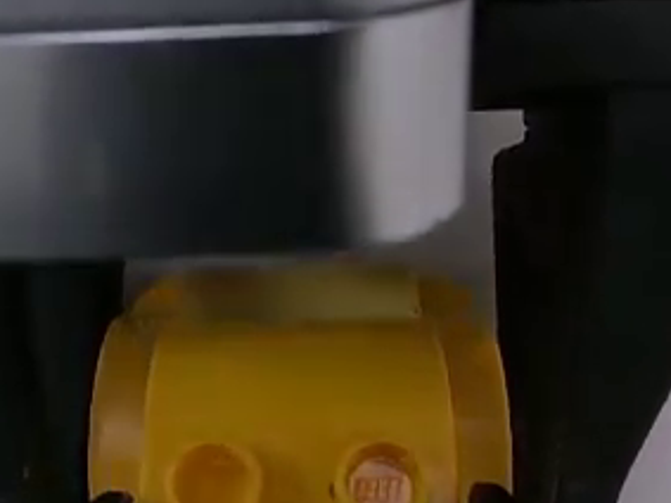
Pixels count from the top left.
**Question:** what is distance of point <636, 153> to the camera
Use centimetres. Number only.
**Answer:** 9

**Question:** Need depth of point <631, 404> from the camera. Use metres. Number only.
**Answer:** 0.10

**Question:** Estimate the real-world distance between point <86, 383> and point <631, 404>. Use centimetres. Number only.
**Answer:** 6

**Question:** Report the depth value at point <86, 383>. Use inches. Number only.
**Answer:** 4

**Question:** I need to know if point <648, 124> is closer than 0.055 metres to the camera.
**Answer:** no

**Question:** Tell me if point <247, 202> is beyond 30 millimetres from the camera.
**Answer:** yes

